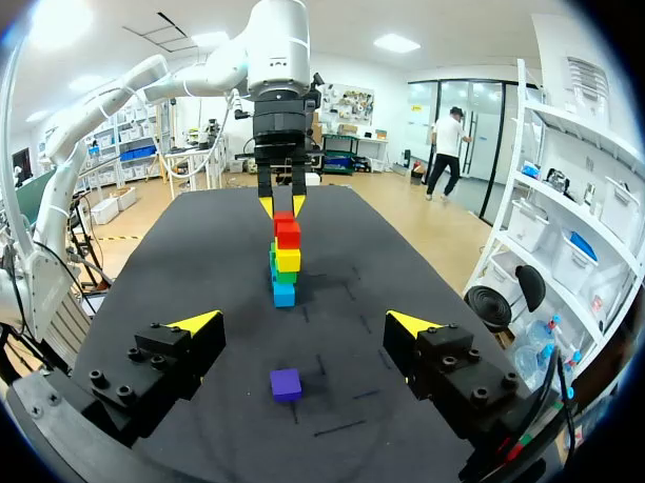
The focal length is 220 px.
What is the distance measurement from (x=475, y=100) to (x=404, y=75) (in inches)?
76.19

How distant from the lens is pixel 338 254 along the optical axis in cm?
47.4

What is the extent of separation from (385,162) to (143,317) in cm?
492.7

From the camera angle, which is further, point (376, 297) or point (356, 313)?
point (376, 297)

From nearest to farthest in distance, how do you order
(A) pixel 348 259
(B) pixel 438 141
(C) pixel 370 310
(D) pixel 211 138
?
(C) pixel 370 310 → (A) pixel 348 259 → (D) pixel 211 138 → (B) pixel 438 141

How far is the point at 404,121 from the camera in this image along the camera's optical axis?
428.5 cm

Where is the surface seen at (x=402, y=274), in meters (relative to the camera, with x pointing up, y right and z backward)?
(-0.066, 0.161, -0.427)

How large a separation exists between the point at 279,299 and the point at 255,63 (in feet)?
1.143

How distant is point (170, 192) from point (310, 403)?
11.670 ft

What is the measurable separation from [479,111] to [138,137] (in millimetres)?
6123

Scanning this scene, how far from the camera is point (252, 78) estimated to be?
0.237 metres

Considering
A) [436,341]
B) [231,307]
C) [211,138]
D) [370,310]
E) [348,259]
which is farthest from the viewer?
[211,138]

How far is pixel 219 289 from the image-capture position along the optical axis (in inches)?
13.60

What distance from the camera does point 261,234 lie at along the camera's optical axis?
51.6cm

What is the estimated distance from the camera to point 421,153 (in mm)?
4178

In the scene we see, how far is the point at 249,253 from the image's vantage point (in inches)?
17.64

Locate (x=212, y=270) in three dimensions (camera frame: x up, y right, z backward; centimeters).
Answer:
(-5.7, -20.8, -38.4)

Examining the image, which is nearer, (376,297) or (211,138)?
(376,297)

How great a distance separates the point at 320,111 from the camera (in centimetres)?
384.7

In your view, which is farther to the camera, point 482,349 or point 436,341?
point 482,349

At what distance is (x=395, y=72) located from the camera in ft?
11.943

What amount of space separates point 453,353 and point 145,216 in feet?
9.834

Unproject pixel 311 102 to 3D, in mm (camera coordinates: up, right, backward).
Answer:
(1574, -111, -2170)
